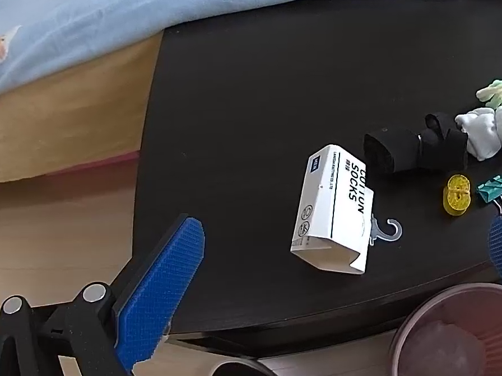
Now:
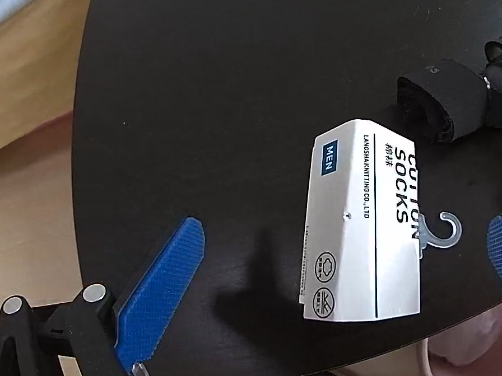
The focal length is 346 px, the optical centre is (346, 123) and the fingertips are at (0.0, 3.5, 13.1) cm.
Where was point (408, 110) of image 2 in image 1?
[369, 156]
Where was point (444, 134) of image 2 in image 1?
[387, 167]
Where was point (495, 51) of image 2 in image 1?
[431, 120]
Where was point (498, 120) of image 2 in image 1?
[428, 163]
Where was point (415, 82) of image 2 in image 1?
[373, 136]
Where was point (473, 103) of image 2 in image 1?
[408, 149]
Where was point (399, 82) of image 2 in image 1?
[365, 138]
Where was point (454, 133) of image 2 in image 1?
[394, 167]
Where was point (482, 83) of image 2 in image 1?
[416, 138]
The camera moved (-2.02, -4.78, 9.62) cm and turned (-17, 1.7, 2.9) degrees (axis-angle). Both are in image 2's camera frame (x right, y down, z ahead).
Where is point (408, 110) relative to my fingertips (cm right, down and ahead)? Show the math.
Same point in image 1: (369, 156)
Lens distortion: small
Without the rotation = (369, 156) rotated by (17, -1.7, -2.9) degrees = (358, 51)
Shift in y = 51 - 110 = -59 px
Pixels from centre = 51 - 123 = -72 px
Depth = (focal length * move down - pixels from centre * move ahead) / shift = (346 * (-4.78) - (-72) * 9.62) / (-59) = (-1653.88 - (-692.64)) / (-59) = -961.24 / (-59) = 16.3 cm
Right of the camera = (x - centre x) * depth / focal length = (408 - 346) * 16.3 / 346 = 2.9 cm
Down from the camera = (y - centre y) * depth / focal length = (110 - 123) * 16.3 / 346 = -0.6 cm
Offset = (right, down, depth) - fingertips = (2.9, -0.6, 16.3) - (0.0, 3.5, 13.1) = (2.9, -4.1, 3.2) cm
Would the fingertips close on that exact spot? no
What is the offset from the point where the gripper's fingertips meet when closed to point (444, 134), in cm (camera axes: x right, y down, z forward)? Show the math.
Same point in image 1: (387, 167)
Lens distortion: small
Without the rotation = (387, 167) rotated by (17, -1.7, -2.9) degrees = (376, 62)
Shift in y = 62 - 134 = -72 px
Pixels from centre = 62 - 123 = -61 px
Depth = (focal length * move down - pixels from centre * move ahead) / shift = (346 * (-4.78) - (-61) * 9.62) / (-72) = (-1653.88 - (-586.82)) / (-72) = -1067.06 / (-72) = 14.8 cm
Right of the camera = (x - centre x) * depth / focal length = (444 - 346) * 14.8 / 346 = 4.2 cm
Down from the camera = (y - centre y) * depth / focal length = (134 - 123) * 14.8 / 346 = 0.5 cm
Offset = (right, down, depth) - fingertips = (4.2, 0.5, 14.8) - (0.0, 3.5, 13.1) = (4.2, -3.0, 1.7) cm
Would the fingertips close on that exact spot? no
